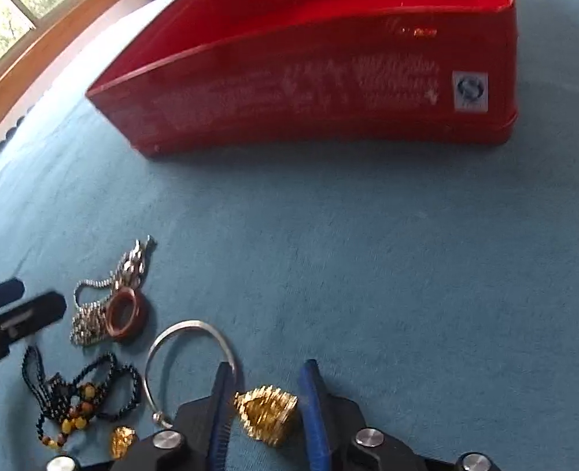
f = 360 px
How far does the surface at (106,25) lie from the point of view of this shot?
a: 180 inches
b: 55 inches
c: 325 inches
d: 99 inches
b
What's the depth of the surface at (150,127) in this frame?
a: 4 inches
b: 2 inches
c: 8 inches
c
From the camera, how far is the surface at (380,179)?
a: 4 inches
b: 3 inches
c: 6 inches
c
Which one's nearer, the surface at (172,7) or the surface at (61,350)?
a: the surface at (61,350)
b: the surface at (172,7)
a
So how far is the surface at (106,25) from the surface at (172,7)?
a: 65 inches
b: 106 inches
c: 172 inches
a
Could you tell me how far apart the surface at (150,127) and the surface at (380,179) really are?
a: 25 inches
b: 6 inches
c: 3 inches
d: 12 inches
b
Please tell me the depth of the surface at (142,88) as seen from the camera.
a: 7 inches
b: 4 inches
a
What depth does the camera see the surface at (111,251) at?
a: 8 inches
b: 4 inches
a
